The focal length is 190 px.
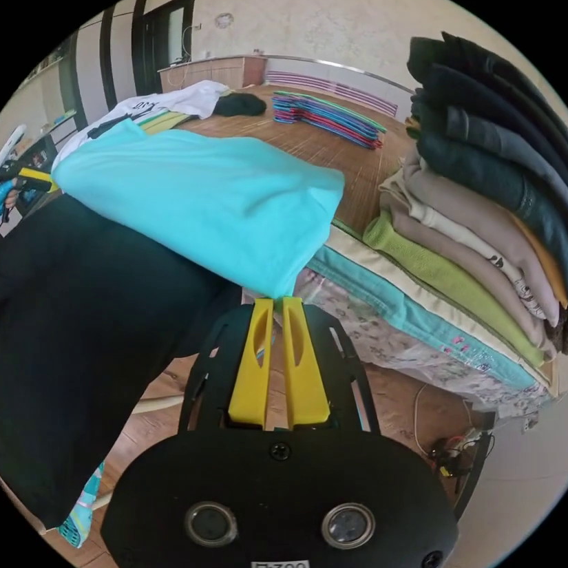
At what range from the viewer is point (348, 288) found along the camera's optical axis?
31.2 centimetres

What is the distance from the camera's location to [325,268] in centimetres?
30.4

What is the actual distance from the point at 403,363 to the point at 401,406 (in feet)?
1.795

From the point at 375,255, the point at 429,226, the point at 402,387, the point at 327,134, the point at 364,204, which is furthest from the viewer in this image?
the point at 402,387

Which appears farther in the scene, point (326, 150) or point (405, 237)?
point (326, 150)

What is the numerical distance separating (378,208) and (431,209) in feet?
0.460

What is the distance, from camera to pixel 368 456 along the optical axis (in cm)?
3.7

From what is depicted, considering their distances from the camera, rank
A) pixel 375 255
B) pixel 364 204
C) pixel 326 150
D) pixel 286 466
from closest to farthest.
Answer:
pixel 286 466, pixel 375 255, pixel 364 204, pixel 326 150

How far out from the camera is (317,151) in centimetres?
43.0

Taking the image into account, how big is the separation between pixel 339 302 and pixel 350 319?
0.055 metres

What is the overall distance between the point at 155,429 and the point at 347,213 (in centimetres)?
97.0

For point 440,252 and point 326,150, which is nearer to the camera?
point 440,252

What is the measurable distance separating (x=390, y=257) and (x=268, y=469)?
317 mm

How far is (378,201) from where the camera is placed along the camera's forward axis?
354mm

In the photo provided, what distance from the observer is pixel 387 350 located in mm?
410

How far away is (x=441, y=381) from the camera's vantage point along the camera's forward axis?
43.9cm

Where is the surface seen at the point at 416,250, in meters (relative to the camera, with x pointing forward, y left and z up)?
(0.246, -0.196, 0.052)

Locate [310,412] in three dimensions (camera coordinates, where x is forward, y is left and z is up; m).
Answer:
(0.057, -0.009, -0.044)

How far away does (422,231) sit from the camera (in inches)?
8.94

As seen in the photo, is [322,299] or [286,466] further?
[322,299]

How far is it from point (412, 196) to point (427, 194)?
1.66 inches

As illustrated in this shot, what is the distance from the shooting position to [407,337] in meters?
0.332

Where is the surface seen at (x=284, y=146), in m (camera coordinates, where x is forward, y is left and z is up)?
(0.415, -0.003, 0.341)
